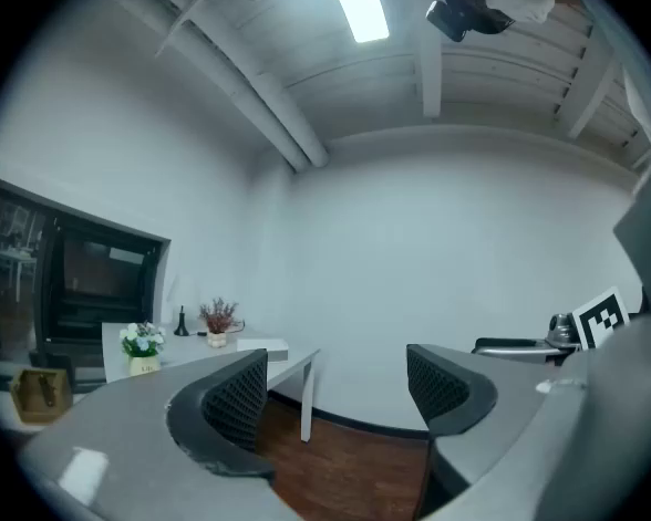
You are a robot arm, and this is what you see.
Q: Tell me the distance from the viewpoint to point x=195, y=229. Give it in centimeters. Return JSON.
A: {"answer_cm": 114.3}
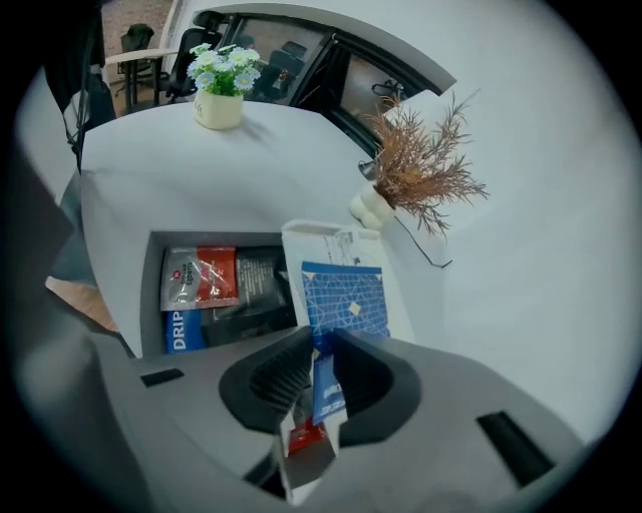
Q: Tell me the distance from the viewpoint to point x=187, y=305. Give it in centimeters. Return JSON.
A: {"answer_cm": 10.0}
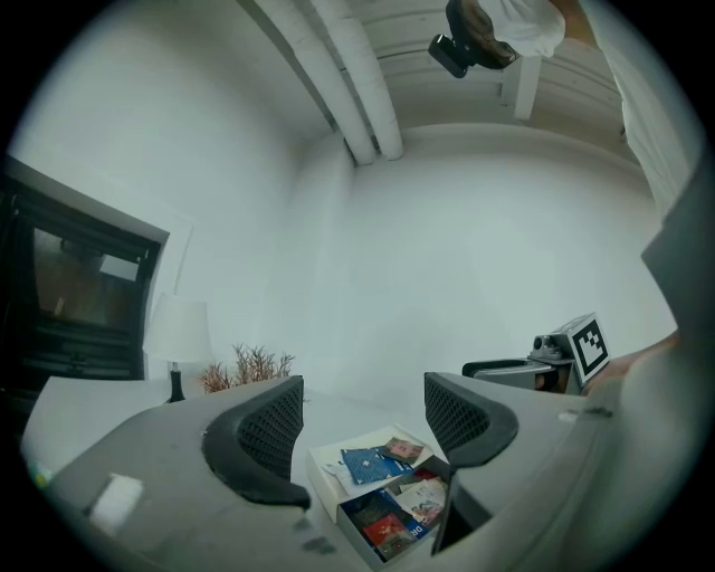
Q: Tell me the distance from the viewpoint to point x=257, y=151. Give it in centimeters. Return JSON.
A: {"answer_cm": 79.7}
